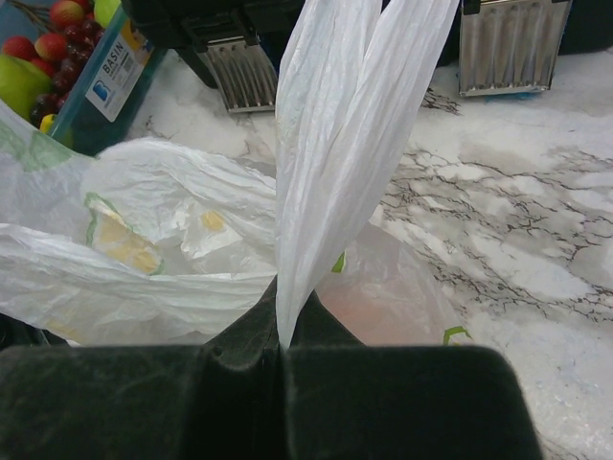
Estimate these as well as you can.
the spot at (x=123, y=25) vs the spot at (x=406, y=44) closest: the spot at (x=406, y=44)
the spot at (x=92, y=78)/the spot at (x=141, y=249) closer to camera: the spot at (x=141, y=249)
the spot at (x=420, y=236) distance to camera: 0.281 m
range the spot at (x=420, y=236) to the spot at (x=406, y=44): 0.207 m
